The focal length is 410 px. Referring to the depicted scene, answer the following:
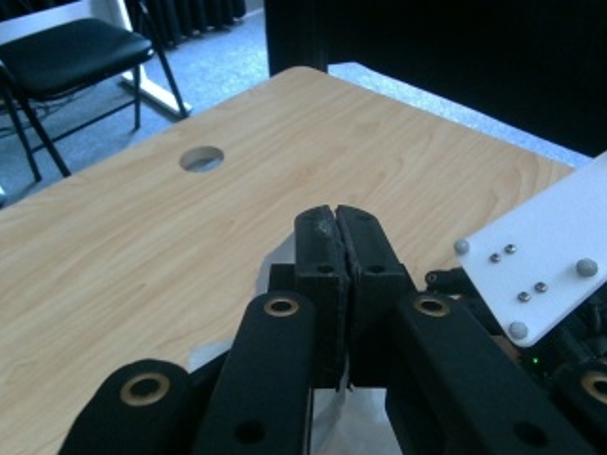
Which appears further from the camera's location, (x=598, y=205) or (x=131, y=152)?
(x=131, y=152)

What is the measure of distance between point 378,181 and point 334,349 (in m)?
0.355

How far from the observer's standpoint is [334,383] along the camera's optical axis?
82mm

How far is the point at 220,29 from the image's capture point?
2296mm

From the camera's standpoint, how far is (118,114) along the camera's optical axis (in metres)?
1.659

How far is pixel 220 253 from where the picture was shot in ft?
1.171

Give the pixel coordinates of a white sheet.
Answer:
(266,277)

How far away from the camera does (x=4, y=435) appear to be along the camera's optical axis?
0.833ft

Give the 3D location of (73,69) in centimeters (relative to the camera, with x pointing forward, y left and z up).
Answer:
(101.3, 57.8, 39.7)

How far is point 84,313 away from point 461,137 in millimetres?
422

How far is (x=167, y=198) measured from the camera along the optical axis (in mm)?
409

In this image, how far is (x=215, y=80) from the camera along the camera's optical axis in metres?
1.862

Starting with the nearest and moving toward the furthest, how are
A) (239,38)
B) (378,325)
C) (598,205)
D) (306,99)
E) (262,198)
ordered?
(378,325) < (598,205) < (262,198) < (306,99) < (239,38)

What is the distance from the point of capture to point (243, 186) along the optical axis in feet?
1.376

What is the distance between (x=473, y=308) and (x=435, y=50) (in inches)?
40.03

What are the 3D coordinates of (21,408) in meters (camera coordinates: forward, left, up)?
(0.265, 0.186, -0.120)

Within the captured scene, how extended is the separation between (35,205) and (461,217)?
0.417 metres

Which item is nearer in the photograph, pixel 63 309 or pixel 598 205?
pixel 598 205
